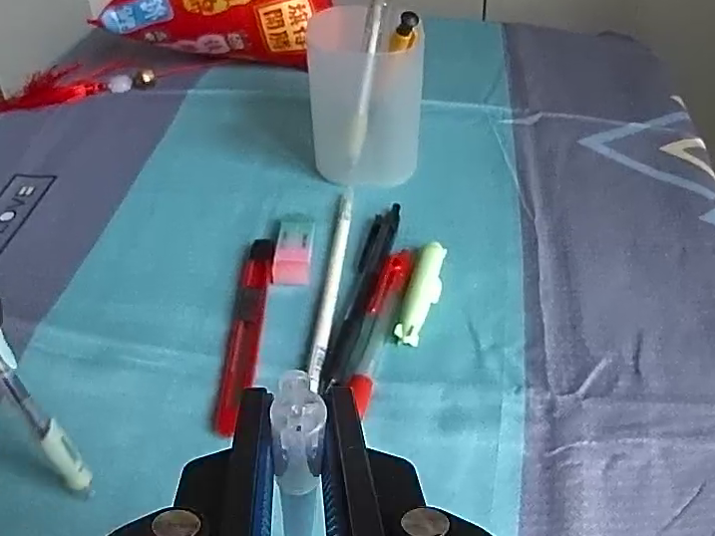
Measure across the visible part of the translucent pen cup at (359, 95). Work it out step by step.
True size ≈ 6.4 cm
Edge pixels: (311, 94), (421, 97)
Size in pixels = √((421 - 311)² + (97 - 94)²) = 110 px
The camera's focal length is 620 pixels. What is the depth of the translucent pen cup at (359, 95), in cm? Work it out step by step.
Depth = focal length × true size / size in pixels = 620 × 6.4 / 110 = 36.1 cm
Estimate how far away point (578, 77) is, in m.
0.462
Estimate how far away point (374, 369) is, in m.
0.281
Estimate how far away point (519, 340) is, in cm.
28.7
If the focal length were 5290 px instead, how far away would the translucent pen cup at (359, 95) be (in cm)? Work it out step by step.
Depth = focal length × true size / size in pixels = 5290 × 6.4 / 110 = 307.8 cm
